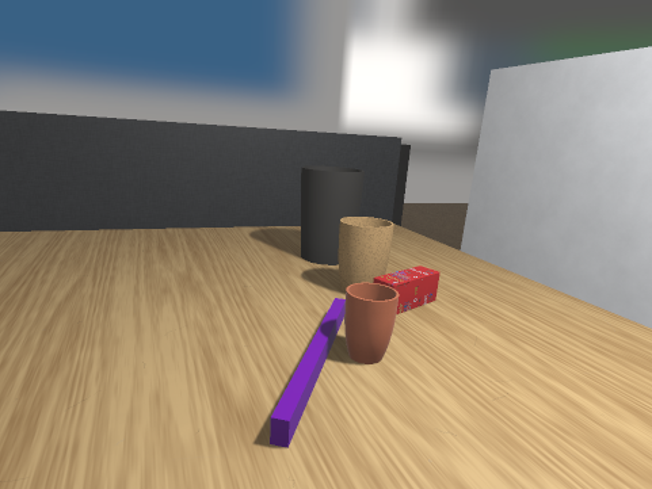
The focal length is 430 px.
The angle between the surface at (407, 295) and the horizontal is 90°.
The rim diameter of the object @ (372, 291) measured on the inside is 2 in.
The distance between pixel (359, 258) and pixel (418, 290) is 3 in.
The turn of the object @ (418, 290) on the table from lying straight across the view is 42°.
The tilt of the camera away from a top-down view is 76°.
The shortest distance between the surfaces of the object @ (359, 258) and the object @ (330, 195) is 3 in.
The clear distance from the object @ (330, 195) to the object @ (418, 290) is 6 in.
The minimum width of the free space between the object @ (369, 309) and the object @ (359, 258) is 5 in.
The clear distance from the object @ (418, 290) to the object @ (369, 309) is 3 in.
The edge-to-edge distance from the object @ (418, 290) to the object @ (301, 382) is 2 in.
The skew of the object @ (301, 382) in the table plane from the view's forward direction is 11°.
